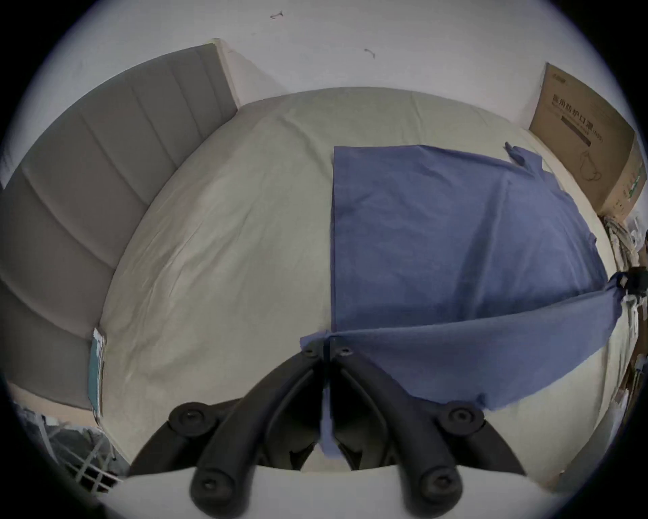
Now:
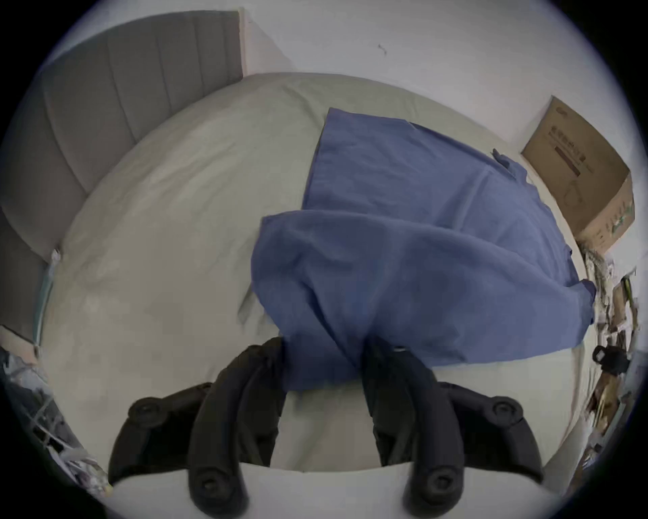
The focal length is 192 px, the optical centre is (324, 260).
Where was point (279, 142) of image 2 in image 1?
[293, 208]
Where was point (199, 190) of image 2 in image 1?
[228, 279]
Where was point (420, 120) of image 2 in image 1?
[428, 134]
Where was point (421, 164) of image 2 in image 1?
[438, 203]
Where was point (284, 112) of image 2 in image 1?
[289, 160]
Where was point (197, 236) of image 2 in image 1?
[241, 332]
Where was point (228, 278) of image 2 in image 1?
hidden
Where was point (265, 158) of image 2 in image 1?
[283, 234]
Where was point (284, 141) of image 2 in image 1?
[298, 207]
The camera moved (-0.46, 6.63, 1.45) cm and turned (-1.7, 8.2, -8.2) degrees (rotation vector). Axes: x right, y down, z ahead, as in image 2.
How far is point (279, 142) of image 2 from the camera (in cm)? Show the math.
Match in image 1: (293, 208)
Lens distortion: too large to triangulate
Estimated depth ≈ 19.8 cm
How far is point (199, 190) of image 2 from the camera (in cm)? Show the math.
Match in image 1: (228, 279)
Lens distortion: too large to triangulate
Estimated depth ≈ 15.3 cm
